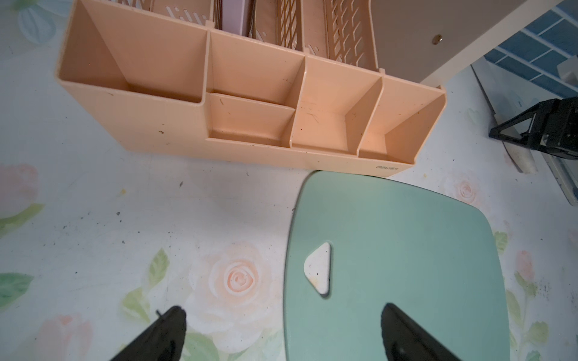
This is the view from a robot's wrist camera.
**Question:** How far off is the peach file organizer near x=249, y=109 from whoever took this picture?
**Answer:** Around 19.1 centimetres

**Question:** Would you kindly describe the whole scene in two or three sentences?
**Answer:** The view looks down on a pale surface printed with pink flowers and green leaves, where a peach plastic organizer with open compartments stands next to a rounded green board. A small whitish, wedge-shaped piece rests on the board, and the dark tips of the gripper show at the bottom edge. In the upper right there are a pale panel, some blue tiles and a black object.

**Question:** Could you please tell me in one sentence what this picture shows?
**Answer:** A peach-colored plastic organizer with several compartments stands on a floral-patterned surface beside a green board that has a small whitish, roughly triangular piece on it.

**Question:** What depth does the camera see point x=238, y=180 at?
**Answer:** Around 23.1 centimetres

